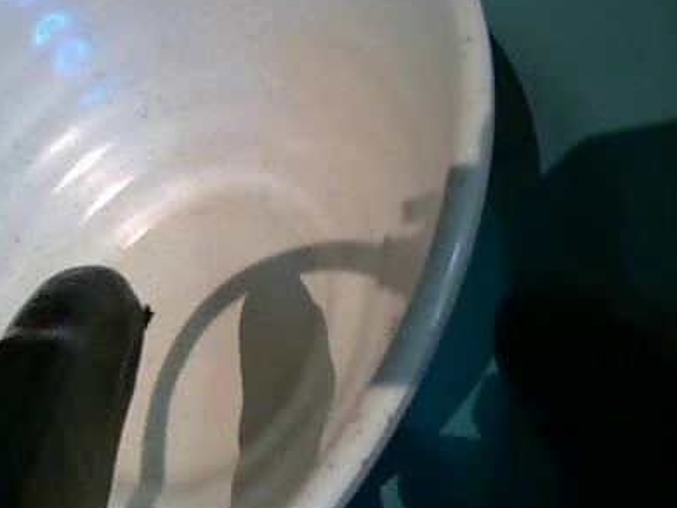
**What's the camera-distance offset of pixel (285, 78) beyond pixel (368, 281)? Report lengths in cm.**
2.4

**Estimate the extra distance from the camera to pixel (186, 345) compared with pixel (384, 422). Report lengths in cm.**
7.7

**Distance from camera to pixel (217, 9): does it exceed 8 cm? (yes/no)**
yes

